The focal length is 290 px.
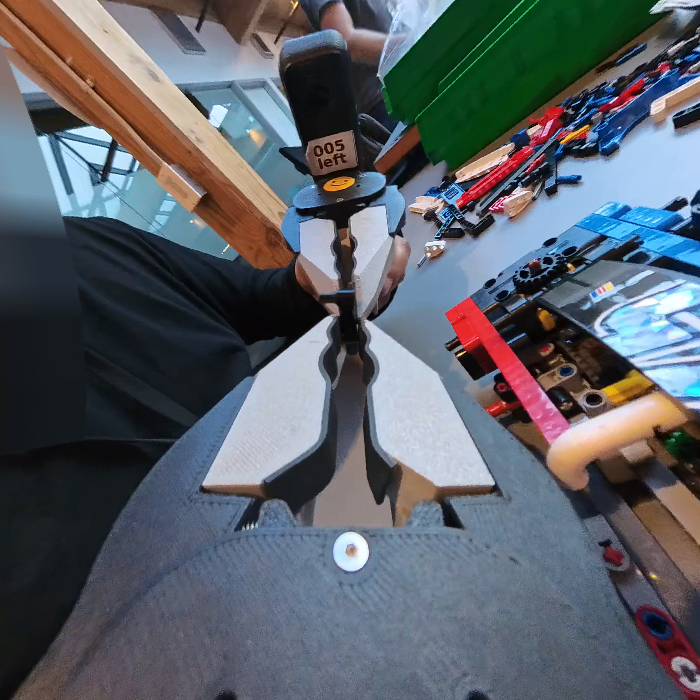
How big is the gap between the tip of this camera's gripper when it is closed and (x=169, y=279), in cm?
30.3

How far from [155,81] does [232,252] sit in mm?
3016

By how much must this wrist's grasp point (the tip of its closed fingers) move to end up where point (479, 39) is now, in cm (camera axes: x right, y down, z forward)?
(24.4, -57.2, 40.1)

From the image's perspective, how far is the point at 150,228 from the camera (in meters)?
3.50

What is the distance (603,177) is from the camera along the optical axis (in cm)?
22.3

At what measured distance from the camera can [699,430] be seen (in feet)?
0.22

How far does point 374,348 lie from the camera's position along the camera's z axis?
111 mm

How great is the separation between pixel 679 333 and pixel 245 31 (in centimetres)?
588.6

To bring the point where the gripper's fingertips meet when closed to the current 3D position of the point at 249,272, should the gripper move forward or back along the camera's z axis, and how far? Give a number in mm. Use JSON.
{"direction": "forward", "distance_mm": 294}

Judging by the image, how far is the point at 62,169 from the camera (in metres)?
3.16

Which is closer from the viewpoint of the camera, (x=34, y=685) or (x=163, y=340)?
(x=34, y=685)

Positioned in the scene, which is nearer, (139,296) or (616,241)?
(616,241)

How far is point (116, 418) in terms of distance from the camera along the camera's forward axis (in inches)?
9.79

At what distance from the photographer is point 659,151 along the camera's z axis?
0.660 ft

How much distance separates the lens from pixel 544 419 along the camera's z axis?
3.66 inches

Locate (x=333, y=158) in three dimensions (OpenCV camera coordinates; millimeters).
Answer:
(-13, -152, 233)

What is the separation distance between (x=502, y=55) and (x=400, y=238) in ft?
1.12

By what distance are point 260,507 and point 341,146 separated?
250 mm

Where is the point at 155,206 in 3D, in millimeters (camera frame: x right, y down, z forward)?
(-2319, -1718, 3508)

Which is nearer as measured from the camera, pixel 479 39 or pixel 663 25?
pixel 663 25

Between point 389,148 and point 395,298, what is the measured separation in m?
0.52

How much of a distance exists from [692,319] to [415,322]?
0.22 meters

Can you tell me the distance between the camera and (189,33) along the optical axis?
3.41 m

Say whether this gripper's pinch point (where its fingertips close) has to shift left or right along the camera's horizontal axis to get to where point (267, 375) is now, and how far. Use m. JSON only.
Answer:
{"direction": "left", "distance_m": 0.027}

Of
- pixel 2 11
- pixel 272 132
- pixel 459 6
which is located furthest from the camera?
pixel 272 132

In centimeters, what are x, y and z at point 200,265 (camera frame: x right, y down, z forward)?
(-20.7, -11.7, 40.7)

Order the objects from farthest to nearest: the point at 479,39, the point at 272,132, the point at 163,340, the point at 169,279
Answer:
the point at 272,132 → the point at 479,39 → the point at 169,279 → the point at 163,340
